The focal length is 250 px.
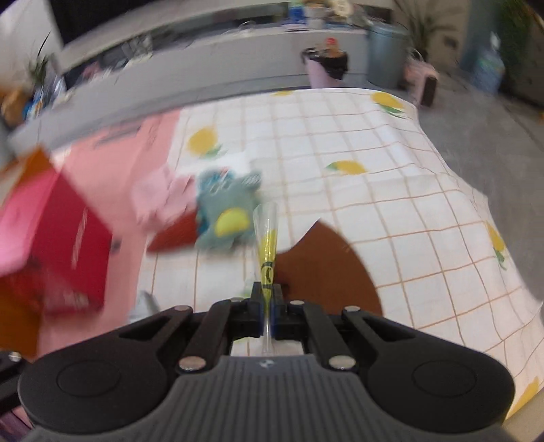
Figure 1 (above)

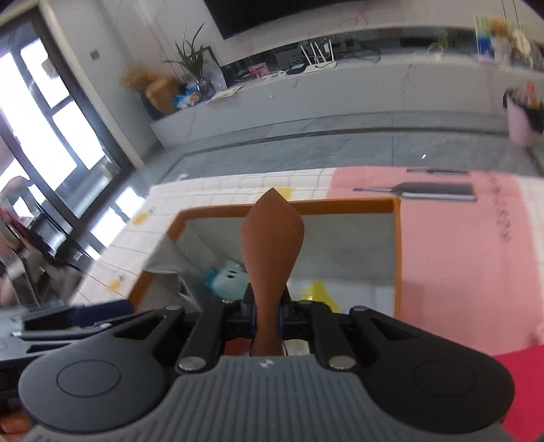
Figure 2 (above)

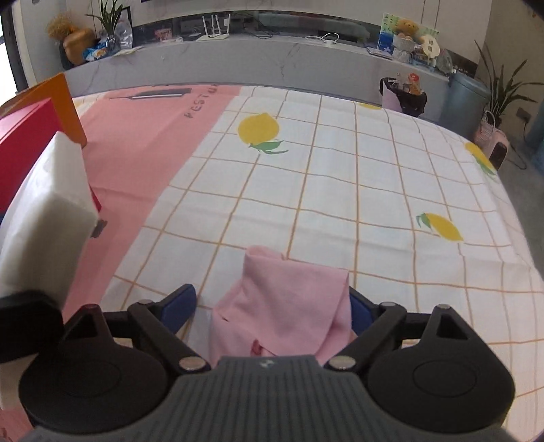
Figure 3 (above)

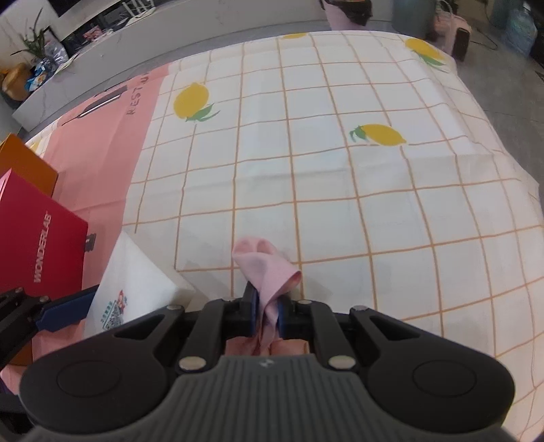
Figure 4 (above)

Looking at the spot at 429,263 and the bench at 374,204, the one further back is the bench at 374,204.
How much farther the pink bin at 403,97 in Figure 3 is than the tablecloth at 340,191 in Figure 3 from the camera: 28 inches.
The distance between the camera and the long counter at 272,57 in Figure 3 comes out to 48 inches.
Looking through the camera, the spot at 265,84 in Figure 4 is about 10 inches away.
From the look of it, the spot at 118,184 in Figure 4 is 9 inches from the camera.
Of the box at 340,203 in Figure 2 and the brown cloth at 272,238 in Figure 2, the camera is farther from the box.
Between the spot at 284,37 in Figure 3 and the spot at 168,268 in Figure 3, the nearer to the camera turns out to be the spot at 168,268 in Figure 3.
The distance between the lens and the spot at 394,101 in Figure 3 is 38 inches.
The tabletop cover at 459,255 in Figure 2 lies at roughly 8 inches from the camera.
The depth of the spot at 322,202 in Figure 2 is 7 inches.
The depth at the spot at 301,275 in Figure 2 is 11 inches.
